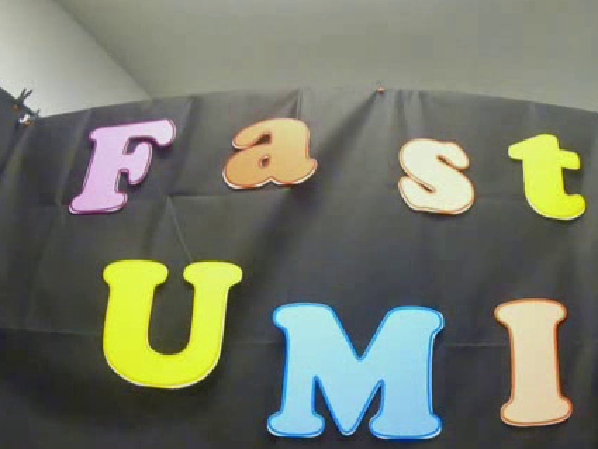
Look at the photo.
Operator: Please tell me whether the spot at <363, 121> or the spot at <130, 341> is farther from the camera.
Robot: The spot at <363, 121>
Operator: Camera distance of the spot at <490, 273>, in centimeters?
Robot: Approx. 95.5 cm
Operator: Estimate the camera's range to the spot at <479, 218>. Answer in centimeters.
Robot: Approx. 103.6 cm
